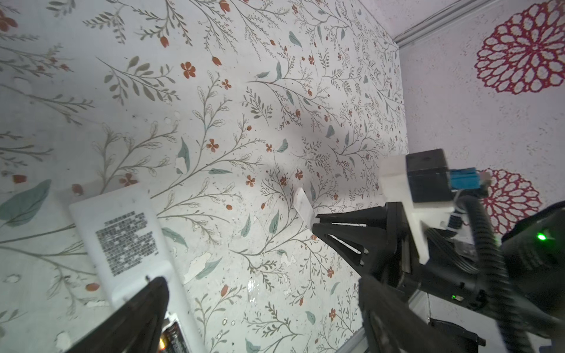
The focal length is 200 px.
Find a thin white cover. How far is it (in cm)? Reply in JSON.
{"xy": [303, 203], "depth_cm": 25.1}
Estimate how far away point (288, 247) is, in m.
0.28
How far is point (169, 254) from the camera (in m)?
0.18
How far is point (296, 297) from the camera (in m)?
0.28
